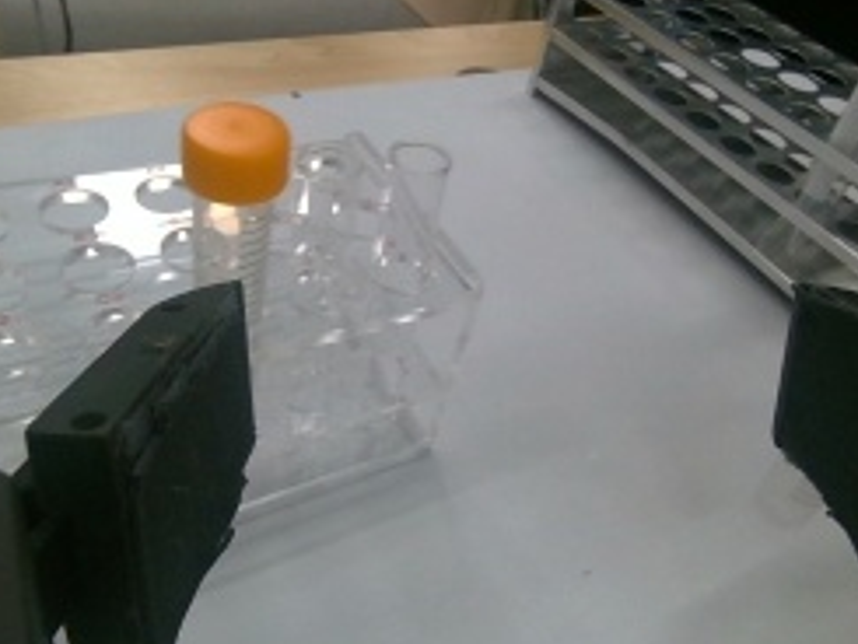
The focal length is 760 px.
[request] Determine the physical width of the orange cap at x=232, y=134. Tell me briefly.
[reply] Best guess: 19 mm.
